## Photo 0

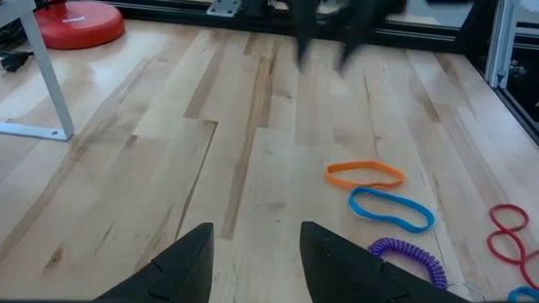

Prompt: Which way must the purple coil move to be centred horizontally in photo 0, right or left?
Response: Left.

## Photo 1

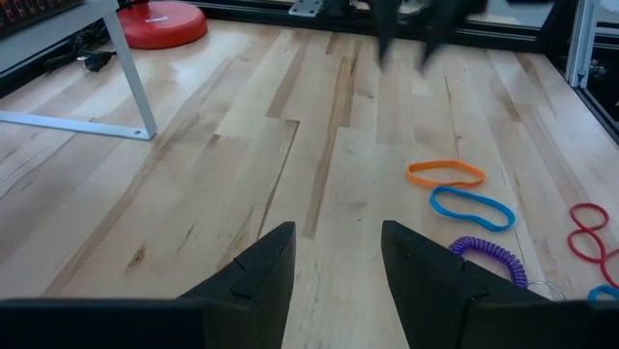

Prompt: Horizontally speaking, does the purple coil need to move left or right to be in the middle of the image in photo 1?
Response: Left.

